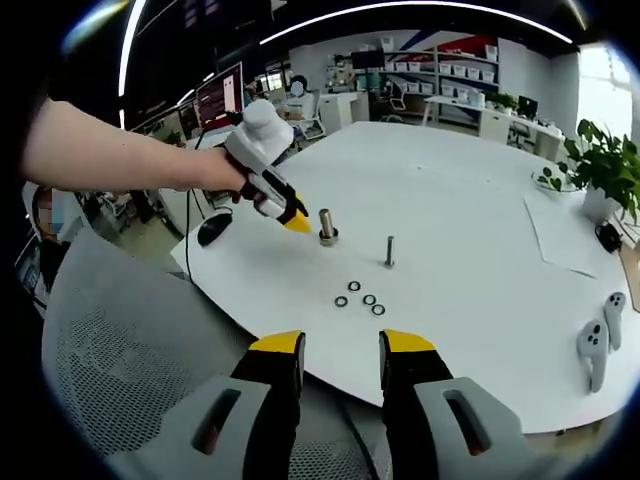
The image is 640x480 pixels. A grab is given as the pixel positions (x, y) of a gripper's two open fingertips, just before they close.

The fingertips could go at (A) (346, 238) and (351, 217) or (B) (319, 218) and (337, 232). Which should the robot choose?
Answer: B

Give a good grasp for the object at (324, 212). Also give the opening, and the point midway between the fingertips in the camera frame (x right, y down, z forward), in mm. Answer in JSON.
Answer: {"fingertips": [[316, 229], [337, 225]], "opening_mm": 37, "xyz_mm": [-12, -21, 366]}

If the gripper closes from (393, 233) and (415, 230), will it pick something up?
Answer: No

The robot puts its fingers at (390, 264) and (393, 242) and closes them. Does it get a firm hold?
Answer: Yes

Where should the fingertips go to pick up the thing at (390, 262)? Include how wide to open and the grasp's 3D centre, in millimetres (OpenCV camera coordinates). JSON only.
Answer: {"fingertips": [[379, 252], [401, 252]], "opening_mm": 34, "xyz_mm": [85, 20, 312]}

